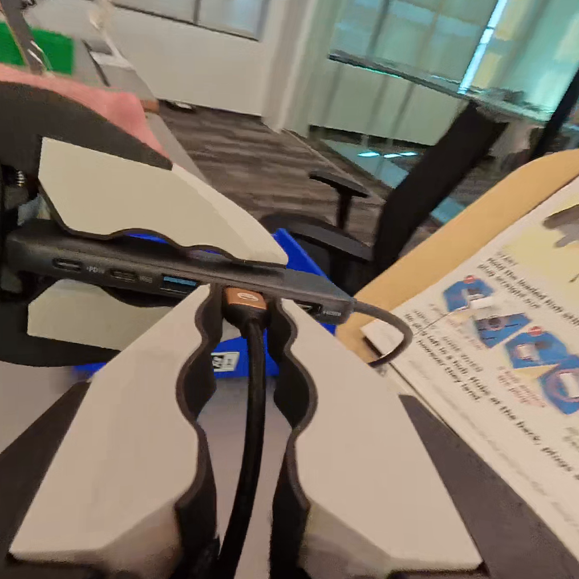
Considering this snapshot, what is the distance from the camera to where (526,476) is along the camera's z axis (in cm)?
23.8

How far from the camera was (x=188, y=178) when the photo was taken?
15.7 centimetres

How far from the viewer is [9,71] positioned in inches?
7.18

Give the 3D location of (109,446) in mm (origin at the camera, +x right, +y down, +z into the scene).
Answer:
(-32, 28, 74)

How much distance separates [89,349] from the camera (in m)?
0.164

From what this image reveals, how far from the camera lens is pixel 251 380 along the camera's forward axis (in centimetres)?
12.1

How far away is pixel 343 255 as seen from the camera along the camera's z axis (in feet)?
4.149

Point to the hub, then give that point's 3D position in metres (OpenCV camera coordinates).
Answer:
(170, 272), at (-0.043, -0.005, 0.156)

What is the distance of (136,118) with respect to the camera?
19.3 centimetres

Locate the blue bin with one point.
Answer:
[294, 263]

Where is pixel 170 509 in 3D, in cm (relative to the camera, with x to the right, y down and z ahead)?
(-1.9, 3.3, 6.4)

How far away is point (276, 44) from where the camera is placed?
17.068 feet
